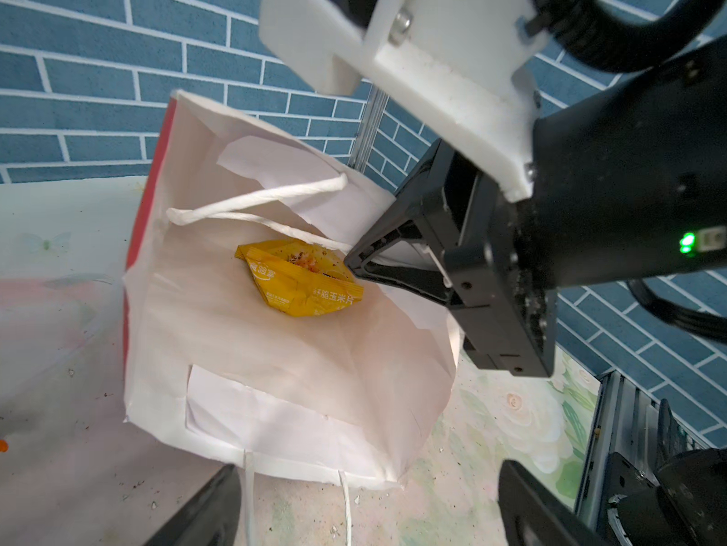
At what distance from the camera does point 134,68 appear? Roughly 42.3 cm.
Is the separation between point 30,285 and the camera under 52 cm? yes
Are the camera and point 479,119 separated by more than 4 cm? yes
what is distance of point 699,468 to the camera Around 26.4 cm.
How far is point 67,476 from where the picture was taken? Depth: 21.8 cm.
